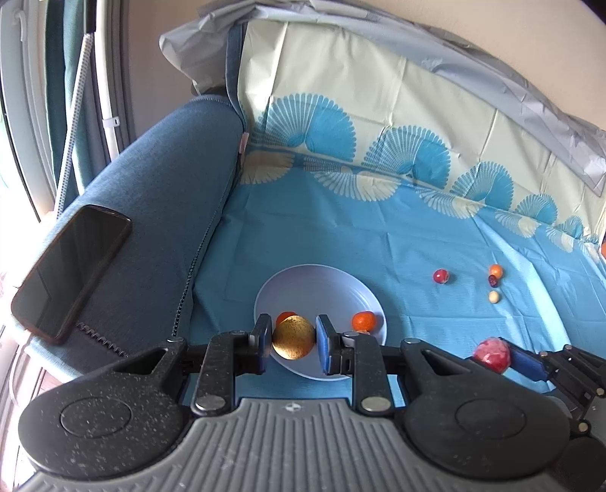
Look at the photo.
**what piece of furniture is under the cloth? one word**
sofa

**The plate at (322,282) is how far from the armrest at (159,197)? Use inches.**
11.0 inches.

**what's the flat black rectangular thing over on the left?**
it's a smartphone with its screen off.

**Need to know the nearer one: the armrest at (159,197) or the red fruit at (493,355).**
The red fruit.

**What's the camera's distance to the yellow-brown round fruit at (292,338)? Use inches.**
5.2 inches.

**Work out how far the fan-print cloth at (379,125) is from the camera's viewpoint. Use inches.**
25.5 inches.

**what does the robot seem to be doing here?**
it seems to be picking up small round items and putting them on a plate.

